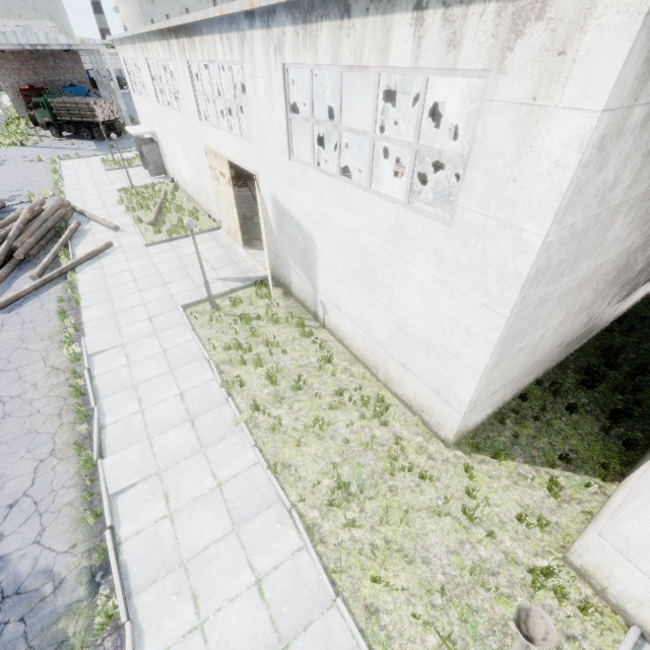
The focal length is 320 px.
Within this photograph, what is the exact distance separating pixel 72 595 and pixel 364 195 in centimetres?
917

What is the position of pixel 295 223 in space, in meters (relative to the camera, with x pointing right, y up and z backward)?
(-0.93, 3.13, -10.08)

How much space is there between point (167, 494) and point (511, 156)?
8.62 meters

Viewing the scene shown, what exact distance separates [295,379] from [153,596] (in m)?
5.29

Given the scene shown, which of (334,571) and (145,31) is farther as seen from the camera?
(145,31)

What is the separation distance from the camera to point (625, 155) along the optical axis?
431 cm

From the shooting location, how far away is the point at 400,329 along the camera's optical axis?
7.54 m

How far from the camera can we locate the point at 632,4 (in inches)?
116

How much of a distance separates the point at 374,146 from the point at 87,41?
4471 cm

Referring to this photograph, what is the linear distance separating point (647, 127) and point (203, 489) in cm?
954

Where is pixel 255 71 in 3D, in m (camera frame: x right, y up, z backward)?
(-1.88, 6.86, -8.80)

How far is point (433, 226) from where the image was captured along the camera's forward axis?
18.7 feet

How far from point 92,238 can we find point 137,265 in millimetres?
4506

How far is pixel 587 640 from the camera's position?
5.16 metres

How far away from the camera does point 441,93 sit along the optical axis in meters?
21.3

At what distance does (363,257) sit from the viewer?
7754 mm

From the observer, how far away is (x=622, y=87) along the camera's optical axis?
3352mm

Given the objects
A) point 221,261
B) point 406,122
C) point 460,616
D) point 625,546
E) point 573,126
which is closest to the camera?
point 573,126

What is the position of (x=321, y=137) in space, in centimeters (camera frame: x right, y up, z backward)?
(-33, 1753, -3041)

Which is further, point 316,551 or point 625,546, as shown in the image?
point 316,551

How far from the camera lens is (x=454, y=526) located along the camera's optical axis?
6410 mm

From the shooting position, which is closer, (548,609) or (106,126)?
(548,609)

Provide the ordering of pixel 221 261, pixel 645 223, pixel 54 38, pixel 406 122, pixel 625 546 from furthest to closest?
1. pixel 54 38
2. pixel 406 122
3. pixel 221 261
4. pixel 645 223
5. pixel 625 546
